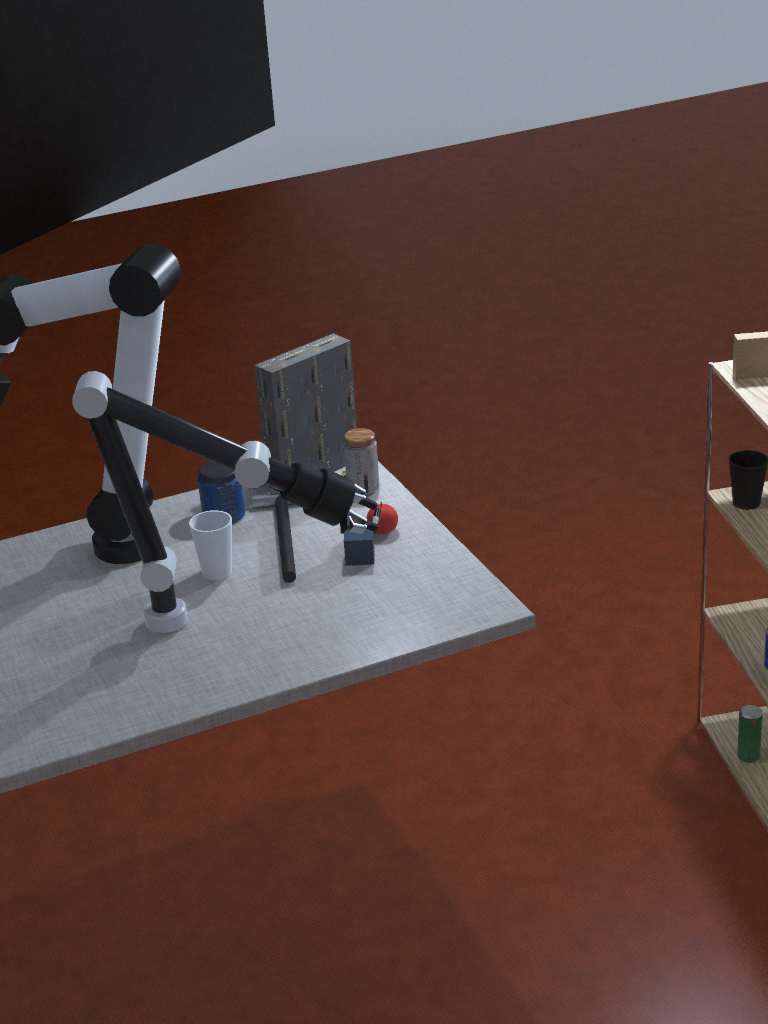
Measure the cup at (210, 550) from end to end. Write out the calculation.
Real size ≈ 12.6 cm
Edges: (210, 511), (210, 579)
Apparent size = 579 − 511 = 68 px
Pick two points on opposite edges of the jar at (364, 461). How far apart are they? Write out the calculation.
Real size ≈ 6.3 cm
Edges: (345, 463), (377, 460)
Apparent size = √((377 − 345)² + (463 − 460)²) = 32 px
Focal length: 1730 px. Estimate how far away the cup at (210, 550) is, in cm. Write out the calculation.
Distance from the camera = focal length × real size ÷ apparent size = 1730 × 12.6 ÷ 68 = 320.6 cm
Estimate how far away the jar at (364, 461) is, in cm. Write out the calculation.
Distance from the camera = focal length × real size ÷ apparent size = 1730 × 6.3 ÷ 32 = 340.6 cm
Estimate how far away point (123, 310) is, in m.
3.00
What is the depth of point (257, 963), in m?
3.61
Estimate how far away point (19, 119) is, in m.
7.33
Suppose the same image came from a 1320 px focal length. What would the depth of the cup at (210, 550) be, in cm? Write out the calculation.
Distance from the camera = focal length × real size ÷ apparent size = 1320 × 12.6 ÷ 68 = 244.6 cm
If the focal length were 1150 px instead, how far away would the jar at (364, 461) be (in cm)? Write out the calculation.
Distance from the camera = focal length × real size ÷ apparent size = 1150 × 6.3 ÷ 32 = 226.4 cm
